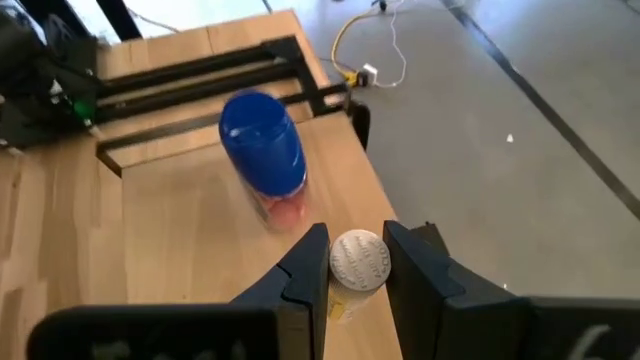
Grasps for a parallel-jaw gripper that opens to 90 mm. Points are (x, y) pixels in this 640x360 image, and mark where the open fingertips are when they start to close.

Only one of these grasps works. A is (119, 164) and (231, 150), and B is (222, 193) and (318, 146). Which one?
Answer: B

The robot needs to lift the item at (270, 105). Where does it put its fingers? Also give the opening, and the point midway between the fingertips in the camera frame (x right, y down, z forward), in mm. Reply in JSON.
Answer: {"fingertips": [[219, 184], [309, 137]], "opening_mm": 61, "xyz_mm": [-36, -12, 194]}

